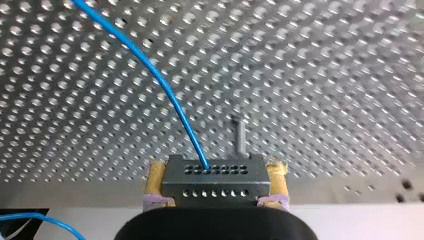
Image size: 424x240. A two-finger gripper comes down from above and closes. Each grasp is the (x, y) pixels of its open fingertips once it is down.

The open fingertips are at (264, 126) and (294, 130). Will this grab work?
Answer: No

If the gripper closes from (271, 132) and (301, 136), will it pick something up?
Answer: No

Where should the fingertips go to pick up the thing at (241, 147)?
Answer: [[225, 131], [254, 134]]

